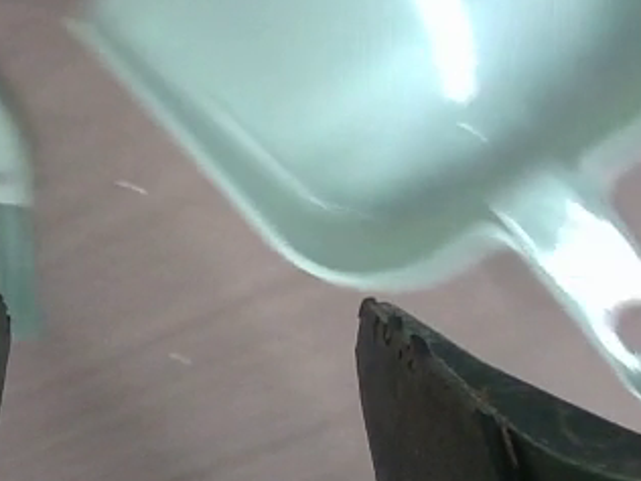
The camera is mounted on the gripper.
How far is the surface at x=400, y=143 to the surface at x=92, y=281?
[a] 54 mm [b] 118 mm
b
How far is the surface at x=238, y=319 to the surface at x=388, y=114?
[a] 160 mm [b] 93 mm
b
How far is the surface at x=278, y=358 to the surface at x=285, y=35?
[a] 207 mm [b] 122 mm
b
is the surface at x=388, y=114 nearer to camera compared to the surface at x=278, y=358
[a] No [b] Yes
b
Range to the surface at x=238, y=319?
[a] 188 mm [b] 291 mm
b
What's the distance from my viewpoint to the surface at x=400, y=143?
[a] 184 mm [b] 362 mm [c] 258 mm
c
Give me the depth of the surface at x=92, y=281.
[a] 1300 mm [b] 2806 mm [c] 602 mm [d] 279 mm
d
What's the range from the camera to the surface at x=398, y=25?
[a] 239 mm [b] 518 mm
a
